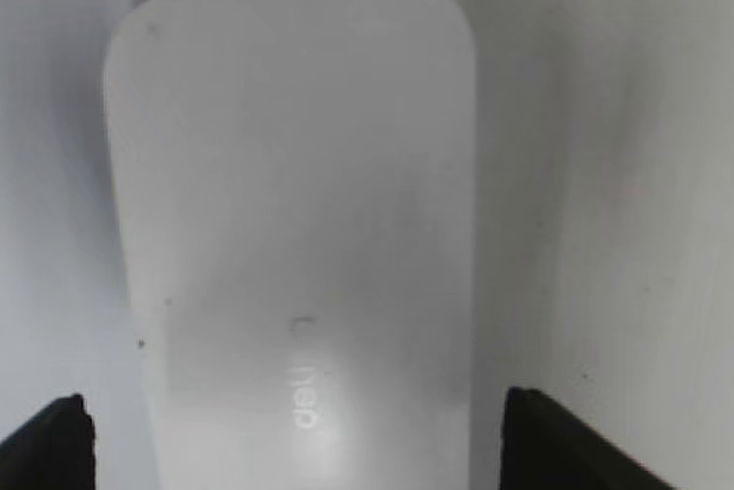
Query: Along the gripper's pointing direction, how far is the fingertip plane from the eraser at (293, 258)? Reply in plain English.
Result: The eraser at (293, 258) lies ahead of the gripper tips, along the gripper axis, by 22 millimeters.
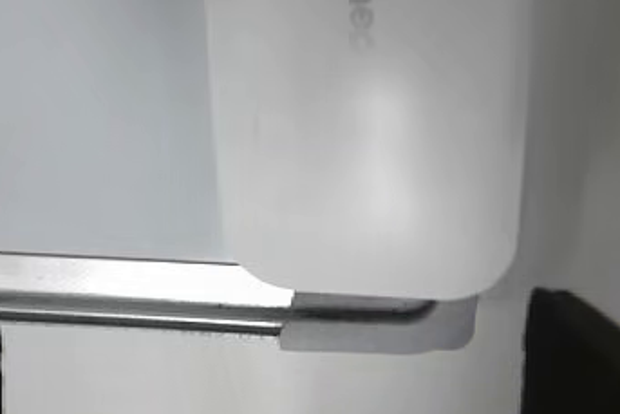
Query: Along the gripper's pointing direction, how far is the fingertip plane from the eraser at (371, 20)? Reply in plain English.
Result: The eraser at (371, 20) lies ahead of the gripper tips, along the gripper axis, by 67 millimeters.
